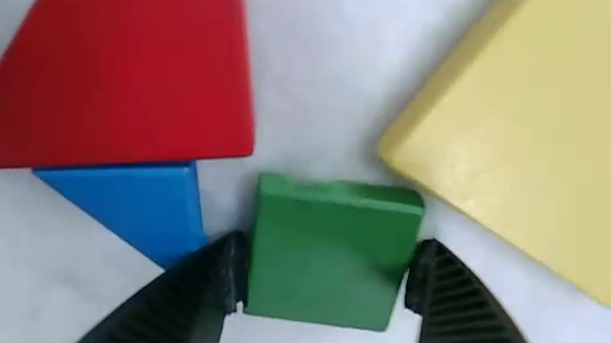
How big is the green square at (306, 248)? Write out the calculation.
Physical size ≈ 3.9 cm
Edge pixels: (249, 241), (408, 262)
Apparent size = √((408 - 249)² + (262 - 241)²) = 160 px
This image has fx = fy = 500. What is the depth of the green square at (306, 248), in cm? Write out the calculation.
Distance from the camera = focal length · physical size / apparent size = 500 · 3.9 / 160 = 12.2 cm
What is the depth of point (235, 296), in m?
0.12
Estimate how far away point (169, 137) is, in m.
0.11
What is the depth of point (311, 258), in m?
0.12
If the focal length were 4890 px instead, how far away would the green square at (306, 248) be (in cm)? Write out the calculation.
Distance from the camera = focal length · physical size / apparent size = 4890 · 3.9 / 160 = 119.2 cm
